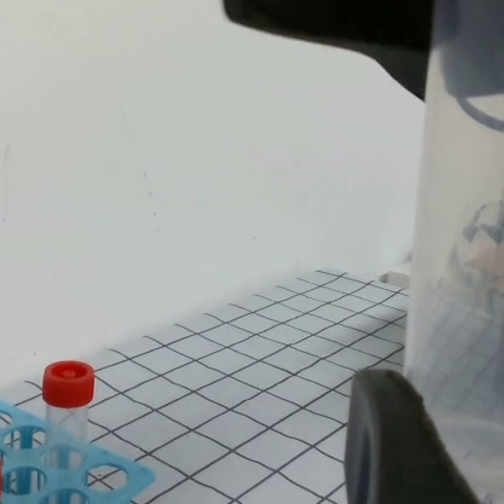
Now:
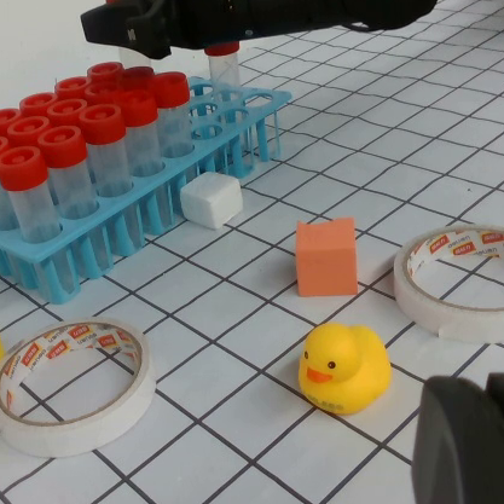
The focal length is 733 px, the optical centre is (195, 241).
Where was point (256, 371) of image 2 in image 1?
out of view
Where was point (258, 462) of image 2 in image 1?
out of view
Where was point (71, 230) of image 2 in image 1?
out of view
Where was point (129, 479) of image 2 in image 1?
out of view
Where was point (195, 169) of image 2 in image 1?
out of view
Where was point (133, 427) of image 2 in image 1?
out of view
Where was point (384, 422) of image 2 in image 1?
out of view
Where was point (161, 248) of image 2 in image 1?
out of view
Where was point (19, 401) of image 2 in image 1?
out of view
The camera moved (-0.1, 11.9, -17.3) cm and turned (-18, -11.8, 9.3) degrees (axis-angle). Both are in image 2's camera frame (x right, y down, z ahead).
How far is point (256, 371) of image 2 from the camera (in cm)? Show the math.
In image 1: out of view, so can't triangulate
Depth by eye ≈ 42.8 cm
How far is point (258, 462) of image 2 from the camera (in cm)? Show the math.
In image 1: out of view, so can't triangulate
Depth by eye ≈ 37.1 cm
